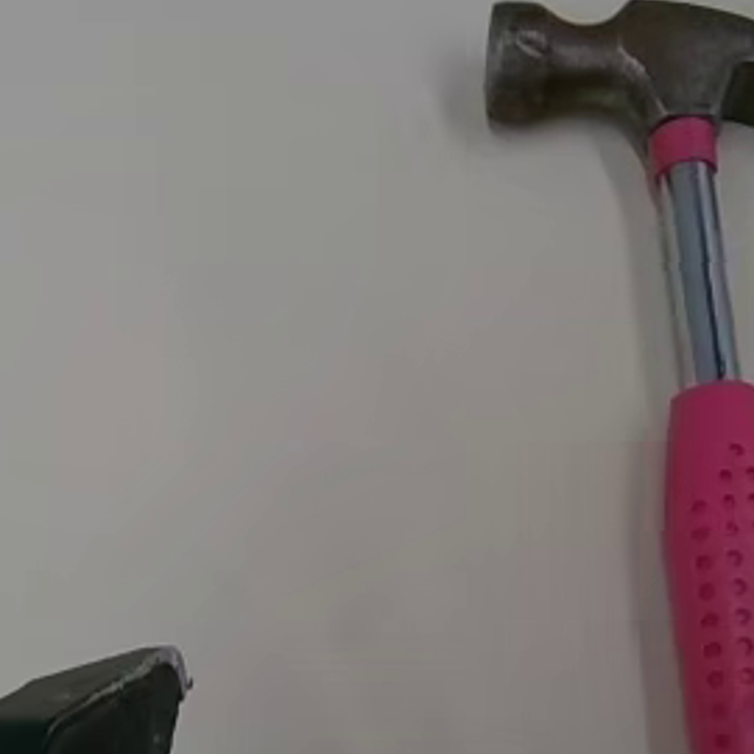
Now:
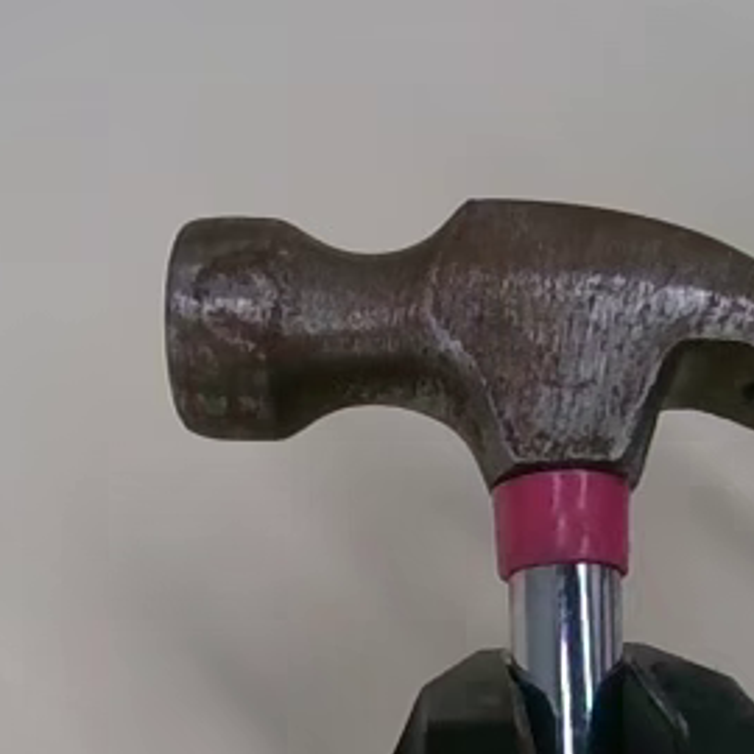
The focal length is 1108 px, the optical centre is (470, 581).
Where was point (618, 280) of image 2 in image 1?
moved
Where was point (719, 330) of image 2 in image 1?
moved
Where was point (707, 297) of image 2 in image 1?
moved
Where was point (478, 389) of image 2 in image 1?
moved
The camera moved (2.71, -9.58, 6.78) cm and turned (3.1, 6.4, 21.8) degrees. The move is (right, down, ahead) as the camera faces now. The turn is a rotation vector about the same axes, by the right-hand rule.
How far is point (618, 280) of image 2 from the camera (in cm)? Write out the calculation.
In image 1: it moved, so can't triangulate
Depth ≈ 9.8 cm
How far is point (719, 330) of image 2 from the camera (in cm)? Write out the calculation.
In image 1: it moved, so can't triangulate
Depth ≈ 9.7 cm
